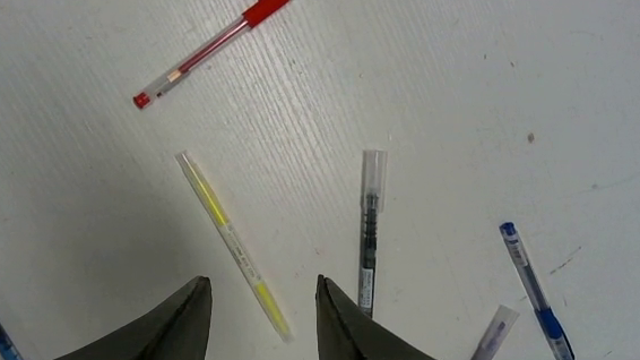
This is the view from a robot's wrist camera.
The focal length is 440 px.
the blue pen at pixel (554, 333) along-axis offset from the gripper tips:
9.0 cm
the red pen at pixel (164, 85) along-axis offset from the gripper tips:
16.1 cm
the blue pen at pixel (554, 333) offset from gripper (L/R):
right by 23.3 cm
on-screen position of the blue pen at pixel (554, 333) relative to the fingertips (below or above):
below
